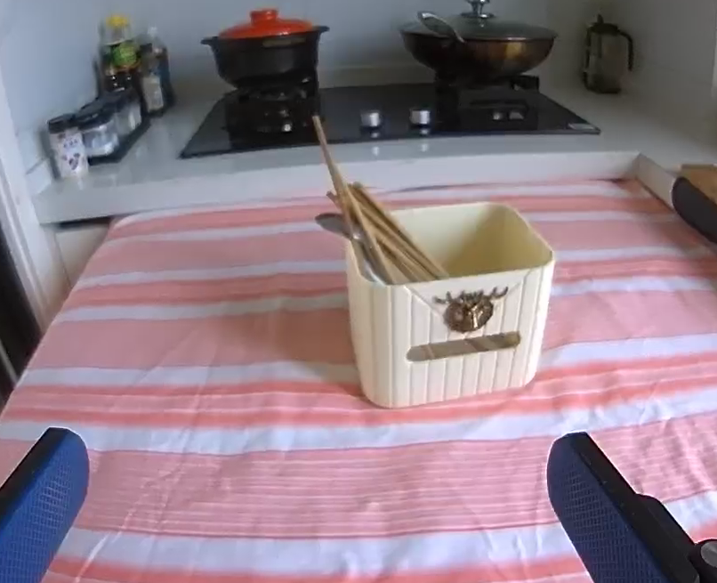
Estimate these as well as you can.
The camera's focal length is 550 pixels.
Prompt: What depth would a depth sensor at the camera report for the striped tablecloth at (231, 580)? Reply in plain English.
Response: 32.7 cm from the camera.

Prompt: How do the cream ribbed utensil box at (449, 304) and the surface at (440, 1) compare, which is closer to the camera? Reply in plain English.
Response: Should be the cream ribbed utensil box at (449, 304).

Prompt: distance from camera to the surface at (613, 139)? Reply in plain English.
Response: Depth: 89.0 cm.

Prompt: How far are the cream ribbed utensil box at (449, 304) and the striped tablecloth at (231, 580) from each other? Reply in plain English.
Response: Close to 25.3 cm.

